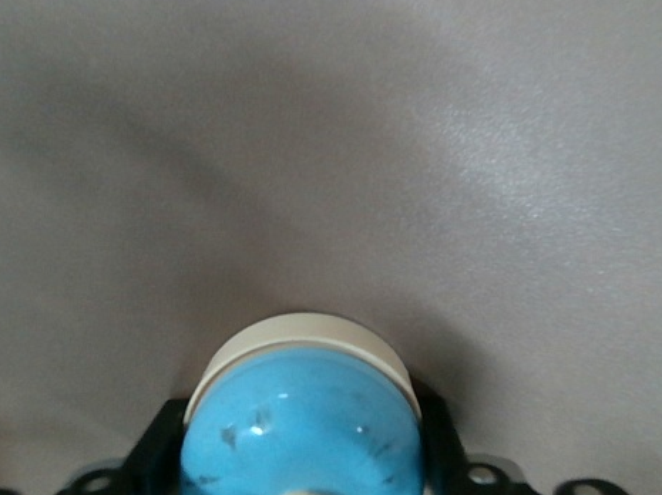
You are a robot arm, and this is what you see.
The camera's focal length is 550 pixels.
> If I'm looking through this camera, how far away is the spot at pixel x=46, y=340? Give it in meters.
0.145 m
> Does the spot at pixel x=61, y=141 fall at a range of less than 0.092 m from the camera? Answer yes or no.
no
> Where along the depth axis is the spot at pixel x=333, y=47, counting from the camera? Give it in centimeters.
12.6 cm
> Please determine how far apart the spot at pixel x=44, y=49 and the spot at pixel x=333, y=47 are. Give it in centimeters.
6.8 cm
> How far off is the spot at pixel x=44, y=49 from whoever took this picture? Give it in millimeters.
127 mm
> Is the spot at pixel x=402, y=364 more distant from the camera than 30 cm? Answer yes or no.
no
